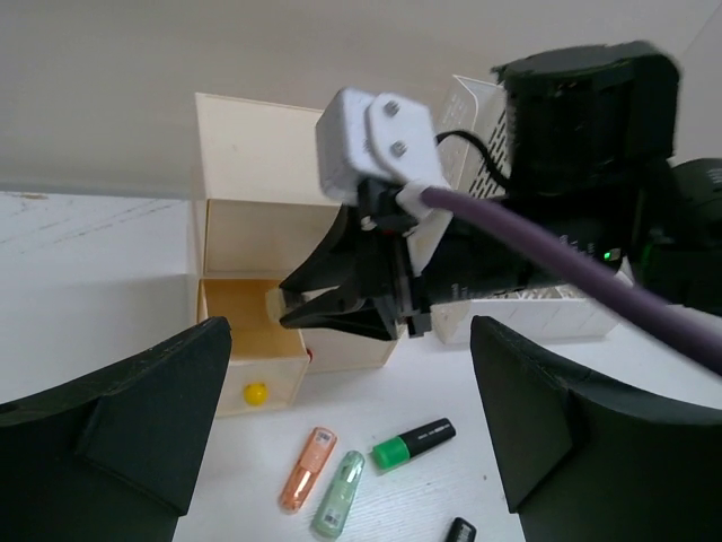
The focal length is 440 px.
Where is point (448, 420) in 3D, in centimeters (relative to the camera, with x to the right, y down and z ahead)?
(9.8, 16.6, 51.1)

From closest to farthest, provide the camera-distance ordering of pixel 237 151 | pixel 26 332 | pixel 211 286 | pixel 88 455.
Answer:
pixel 88 455
pixel 237 151
pixel 211 286
pixel 26 332

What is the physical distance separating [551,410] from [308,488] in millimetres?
383

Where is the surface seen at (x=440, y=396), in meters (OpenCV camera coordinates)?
(0.095, 0.148, 0.547)

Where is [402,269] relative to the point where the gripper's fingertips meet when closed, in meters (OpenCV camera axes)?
(0.024, -0.020, 0.061)

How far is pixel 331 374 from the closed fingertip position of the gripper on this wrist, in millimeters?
389

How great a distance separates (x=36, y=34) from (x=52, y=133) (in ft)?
0.405

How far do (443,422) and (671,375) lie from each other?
466mm

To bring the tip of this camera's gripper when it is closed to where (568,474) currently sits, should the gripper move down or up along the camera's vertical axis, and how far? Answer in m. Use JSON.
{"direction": "down", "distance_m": 0.019}

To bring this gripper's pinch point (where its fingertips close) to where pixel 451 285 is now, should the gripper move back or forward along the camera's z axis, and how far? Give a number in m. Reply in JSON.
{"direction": "forward", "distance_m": 0.084}

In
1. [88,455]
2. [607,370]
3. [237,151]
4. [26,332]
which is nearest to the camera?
[88,455]

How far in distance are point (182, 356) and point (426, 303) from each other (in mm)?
128

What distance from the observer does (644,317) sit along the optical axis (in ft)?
0.288

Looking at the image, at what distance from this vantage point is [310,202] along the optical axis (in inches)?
13.47

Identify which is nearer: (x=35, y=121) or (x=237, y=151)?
(x=237, y=151)

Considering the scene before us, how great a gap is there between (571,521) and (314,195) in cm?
30.2

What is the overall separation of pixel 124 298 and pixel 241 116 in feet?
0.863

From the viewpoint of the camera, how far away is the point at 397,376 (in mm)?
551

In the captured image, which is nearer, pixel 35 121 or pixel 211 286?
pixel 211 286

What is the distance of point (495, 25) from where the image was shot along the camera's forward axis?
657mm

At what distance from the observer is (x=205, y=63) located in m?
0.575

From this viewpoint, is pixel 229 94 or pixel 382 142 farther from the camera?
pixel 229 94

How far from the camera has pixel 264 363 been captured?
1.082ft

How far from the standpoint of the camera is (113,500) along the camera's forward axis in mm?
82

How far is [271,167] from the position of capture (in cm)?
36.3

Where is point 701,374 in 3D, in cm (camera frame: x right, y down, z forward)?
(57.6, 16.6, 74.6)

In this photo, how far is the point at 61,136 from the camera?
1.916ft
